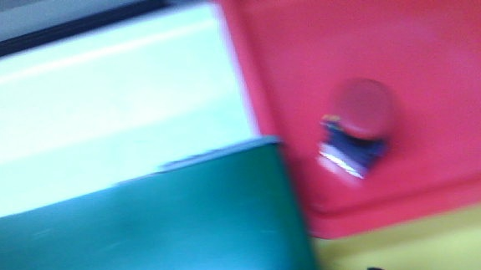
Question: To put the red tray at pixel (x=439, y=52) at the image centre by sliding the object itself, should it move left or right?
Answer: left

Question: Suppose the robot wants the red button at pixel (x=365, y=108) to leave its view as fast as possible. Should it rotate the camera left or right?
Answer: left

